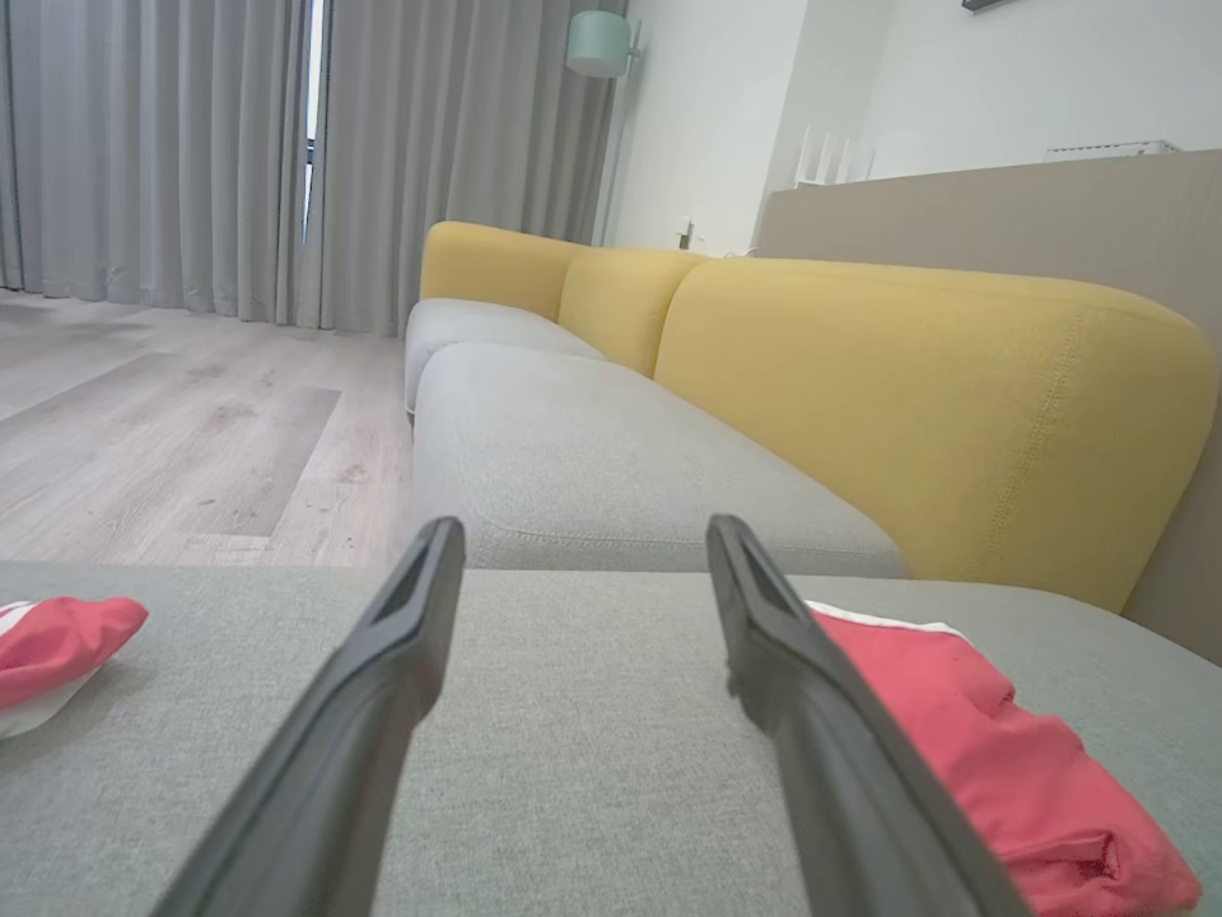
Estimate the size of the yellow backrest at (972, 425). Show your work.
Real size ≈ 109.7 cm
Edge pixels: (654, 371), (1195, 463)
Apparent size = √((1195 - 654)² + (463 - 371)²) = 549 px
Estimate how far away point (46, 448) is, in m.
1.346
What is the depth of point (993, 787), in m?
0.250
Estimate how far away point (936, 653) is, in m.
0.315
